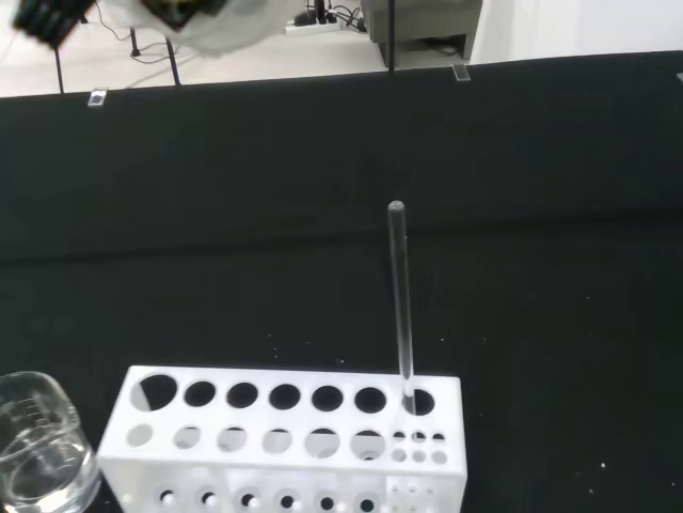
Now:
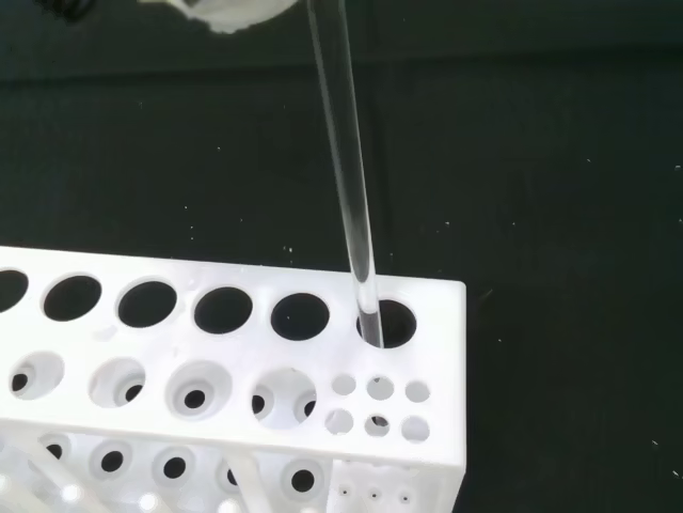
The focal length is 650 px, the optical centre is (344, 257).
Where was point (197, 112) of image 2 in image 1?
[267, 268]
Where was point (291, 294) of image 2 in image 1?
[364, 388]
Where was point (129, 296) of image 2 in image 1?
[273, 392]
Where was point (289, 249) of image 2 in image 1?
[341, 360]
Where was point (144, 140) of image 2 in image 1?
[234, 289]
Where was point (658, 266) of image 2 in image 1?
[578, 363]
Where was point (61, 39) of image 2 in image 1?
[164, 218]
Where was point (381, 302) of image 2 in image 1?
[414, 390]
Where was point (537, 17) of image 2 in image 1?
[490, 193]
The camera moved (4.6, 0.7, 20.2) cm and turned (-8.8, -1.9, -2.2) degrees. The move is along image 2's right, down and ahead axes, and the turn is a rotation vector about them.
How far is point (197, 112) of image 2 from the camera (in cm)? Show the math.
Match in image 1: (267, 268)
Lens distortion: small
Corrected for the turn = (267, 268) rotated by (8.8, 1.9, 2.2) degrees = (290, 165)
Disparity in x = 290 - 197 = 93 px
Pixels from centre = 290 - 344 = -54 px
Depth = (focal length × move right - pixels from centre × move ahead) / disparity = (650 × 4.6 - (-54) × 20.2) / 93 = (2990 - (-1090.8)) / 93 = 4080.8 / 93 = 43.9 cm
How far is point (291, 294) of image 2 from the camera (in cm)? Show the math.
Match in image 1: (364, 388)
Lens distortion: small
Corrected for the turn = (364, 388) rotated by (8.8, 1.9, 2.2) degrees = (382, 288)
Disparity in x = 382 - 291 = 91 px
Pixels from centre = 382 - 344 = 38 px
Depth = (focal length × move right - pixels from centre × move ahead) / disparity = (650 × 4.6 - 38 × 20.2) / 91 = (2990 - 767.6) / 91 = 2222.4 / 91 = 24.4 cm
